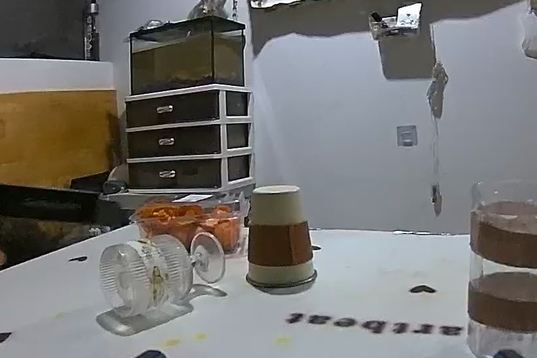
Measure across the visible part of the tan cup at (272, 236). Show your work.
Real span ~ 6.8 cm
Endpoints: (248, 238), (309, 234)
Span in pixels = sqrt((309 - 248)**2 + (238 - 234)**2) = 61 px
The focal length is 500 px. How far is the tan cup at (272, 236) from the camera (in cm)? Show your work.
Distance = focal length * real span / span in pixels = 500 * 6.8 / 61 = 55.7 cm
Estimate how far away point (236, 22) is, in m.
1.35
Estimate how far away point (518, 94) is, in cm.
120.6
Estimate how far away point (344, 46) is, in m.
1.33
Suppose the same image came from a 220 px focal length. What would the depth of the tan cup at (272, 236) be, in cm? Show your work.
Distance = focal length * real span / span in pixels = 220 * 6.8 / 61 = 24.5 cm
